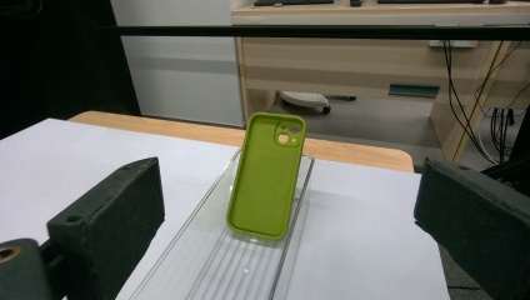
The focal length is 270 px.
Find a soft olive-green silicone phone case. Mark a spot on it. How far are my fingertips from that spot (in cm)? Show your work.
Where the fingertips would meet: pixel (285, 170), depth ≈ 11.2 cm
Soft olive-green silicone phone case: pixel (258, 215), depth ≈ 32.5 cm
Ahead = object depth - fingertip depth = 32.5 - 11.2 = 21.3 cm
Right of the fingertips ≈ -1.6 cm
Down from the fingertips ≈ 7.0 cm
Distance = sqrt(ahead^2 + right^2 + down^2) = sqrt(21.3^2 + (-1.6)^2 + 7.0^2) = 22.5 cm
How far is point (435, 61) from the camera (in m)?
1.204
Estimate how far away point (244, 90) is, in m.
1.623
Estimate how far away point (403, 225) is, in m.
0.328
